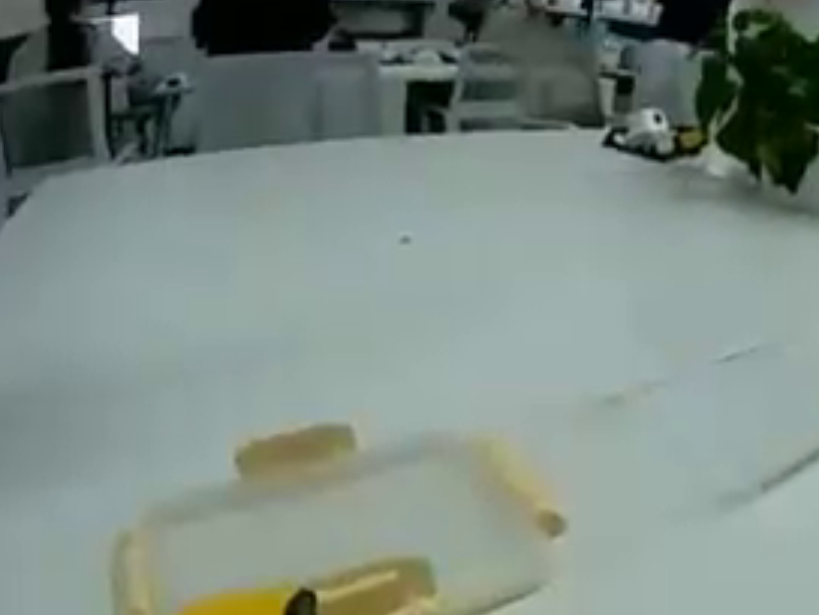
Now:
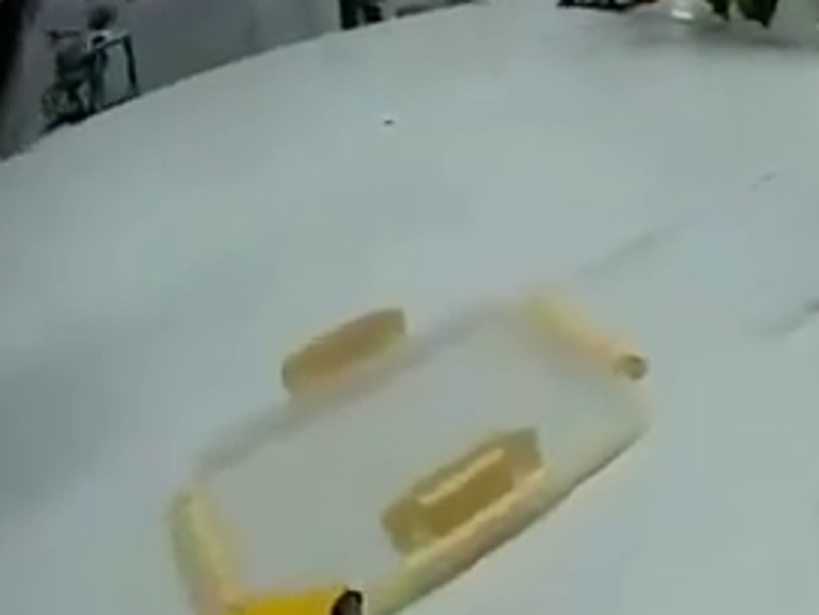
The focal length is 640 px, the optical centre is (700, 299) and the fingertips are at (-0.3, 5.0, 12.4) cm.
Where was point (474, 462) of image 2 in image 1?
[364, 578]
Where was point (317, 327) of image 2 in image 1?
[272, 425]
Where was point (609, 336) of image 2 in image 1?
[538, 491]
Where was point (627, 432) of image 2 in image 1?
[527, 583]
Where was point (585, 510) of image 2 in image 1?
out of view
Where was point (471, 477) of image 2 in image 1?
[357, 591]
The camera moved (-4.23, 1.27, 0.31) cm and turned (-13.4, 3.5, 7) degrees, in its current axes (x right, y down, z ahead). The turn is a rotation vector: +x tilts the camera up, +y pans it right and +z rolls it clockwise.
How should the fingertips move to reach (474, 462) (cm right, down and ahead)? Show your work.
Same point in image 1: (364, 578)
Lens distortion: too large to triangulate
Estimated depth ≈ 18.5 cm
Right of the camera ≈ -7.0 cm
Down from the camera ≈ 5.0 cm
Offset = (right, down, depth) − fingertips = (-7.0, 5.0, 18.5) − (-0.3, 5.0, 12.4) = (-6.7, 0.0, 6.1) cm
Would the fingertips close on that exact spot? no
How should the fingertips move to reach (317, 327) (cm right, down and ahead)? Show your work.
Same point in image 1: (272, 425)
Lens distortion: too large to triangulate
Estimated depth ≈ 28.2 cm
Right of the camera ≈ -19.4 cm
Down from the camera ≈ 1.4 cm
Offset = (right, down, depth) − fingertips = (-19.4, 1.4, 28.2) − (-0.3, 5.0, 12.4) = (-19.1, -3.6, 15.8) cm
Would the fingertips close on that exact spot? no
